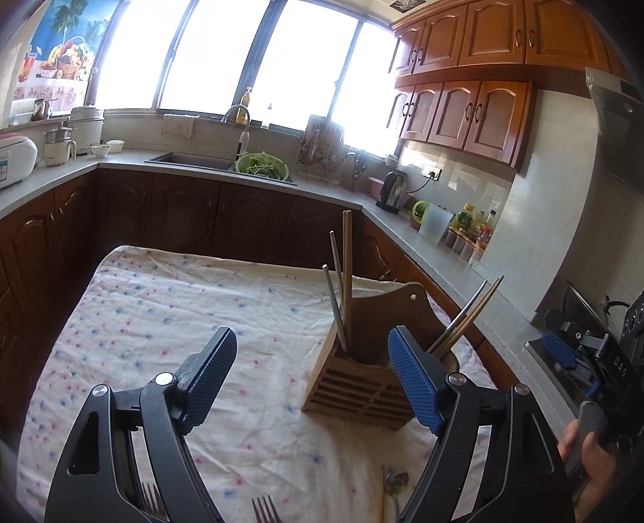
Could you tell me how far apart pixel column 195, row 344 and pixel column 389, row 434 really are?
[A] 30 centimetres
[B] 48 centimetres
[A] 30 centimetres
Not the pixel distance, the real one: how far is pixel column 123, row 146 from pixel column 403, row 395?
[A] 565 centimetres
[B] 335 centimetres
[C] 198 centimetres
[C] 198 centimetres
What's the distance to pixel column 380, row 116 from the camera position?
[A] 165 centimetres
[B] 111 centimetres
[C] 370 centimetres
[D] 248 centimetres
[A] 165 centimetres
